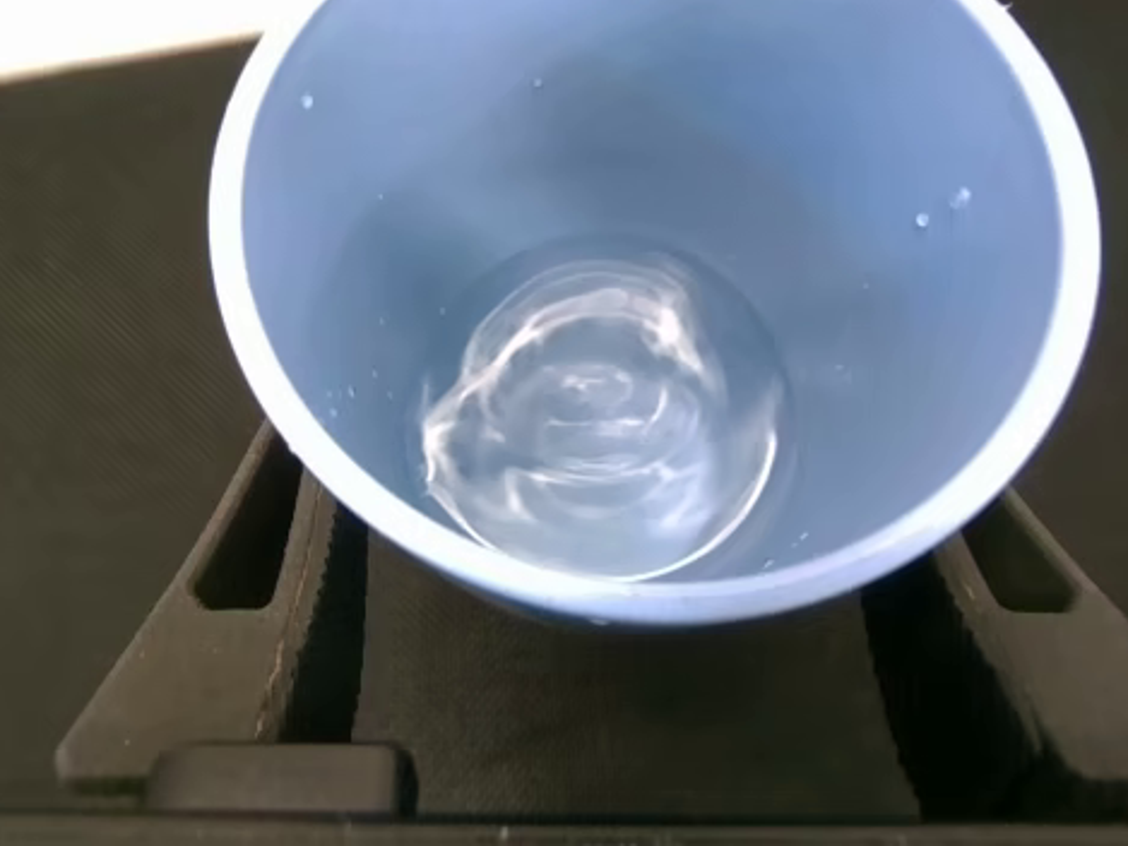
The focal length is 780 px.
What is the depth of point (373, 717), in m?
0.179
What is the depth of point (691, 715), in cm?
17.5
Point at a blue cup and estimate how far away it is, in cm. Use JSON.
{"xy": [780, 150], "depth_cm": 11.5}
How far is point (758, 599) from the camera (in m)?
0.061
